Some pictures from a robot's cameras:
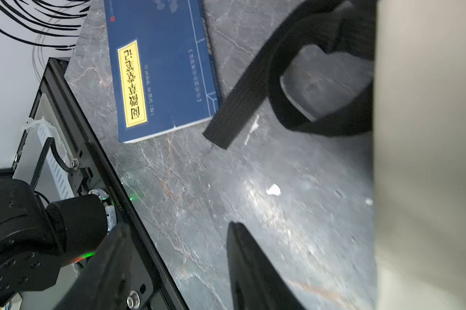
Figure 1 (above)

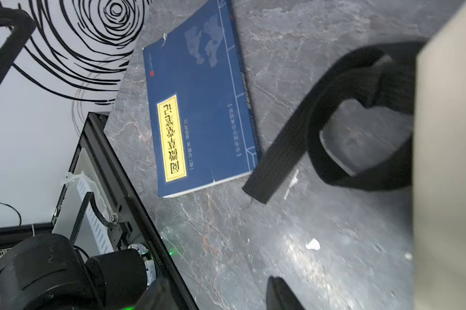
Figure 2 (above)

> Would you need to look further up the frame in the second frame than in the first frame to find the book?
No
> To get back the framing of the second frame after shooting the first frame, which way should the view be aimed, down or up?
Up
